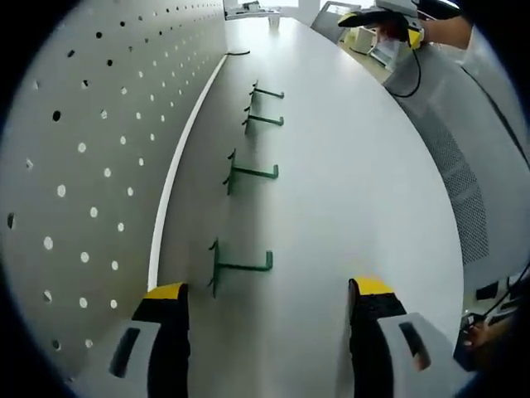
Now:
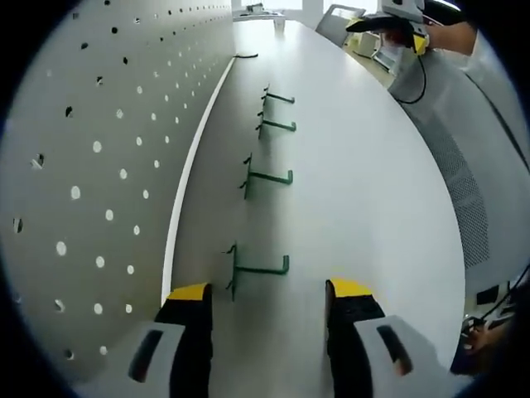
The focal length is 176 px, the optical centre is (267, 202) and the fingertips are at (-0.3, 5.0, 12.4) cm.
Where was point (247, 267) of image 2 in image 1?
[228, 264]
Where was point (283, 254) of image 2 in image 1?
[266, 250]
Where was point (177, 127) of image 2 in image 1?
[163, 125]
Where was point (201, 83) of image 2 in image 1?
[189, 81]
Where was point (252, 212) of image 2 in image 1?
[235, 208]
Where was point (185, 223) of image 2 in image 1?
[170, 220]
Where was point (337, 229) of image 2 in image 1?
[325, 224]
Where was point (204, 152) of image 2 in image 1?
[192, 150]
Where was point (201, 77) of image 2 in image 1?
[189, 75]
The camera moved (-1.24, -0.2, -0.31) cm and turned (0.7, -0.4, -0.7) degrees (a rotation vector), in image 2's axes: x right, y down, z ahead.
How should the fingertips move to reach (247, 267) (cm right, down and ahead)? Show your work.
Same point in image 1: (228, 264)
Lens distortion: small
Without the rotation = (228, 264) rotated by (-0.7, 0.4, 0.7) degrees = (228, 266)
Disparity in x = 228 − 247 = -19 px
Pixels from centre = 228 − 267 = -39 px
Depth = (focal length × move right − pixels from centre × move ahead) ÷ disparity = (176 × (-1.24) − (-39) × (-0.31)) ÷ (-19) = (-218.24 − 12.09) ÷ (-19) = -230.33 ÷ (-19) = 12.1 cm
Right of the camera ≈ -1.5 cm
Down from the camera ≈ 4.7 cm
Offset = (right, down, depth) − fingertips = (-1.5, 4.7, 12.1) − (-0.3, 5.0, 12.4) = (-1.2, -0.3, -0.3) cm
Between the fingers? yes
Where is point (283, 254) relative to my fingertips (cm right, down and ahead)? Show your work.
Same point in image 1: (266, 250)
Lens distortion: too large to triangulate
Depth by eye ≈ 13.2 cm
Right of the camera ≈ 1.3 cm
Down from the camera ≈ 4.1 cm
Offset = (right, down, depth) − fingertips = (1.3, 4.1, 13.2) − (-0.3, 5.0, 12.4) = (1.6, -0.9, 0.8) cm
Between the fingers? maybe
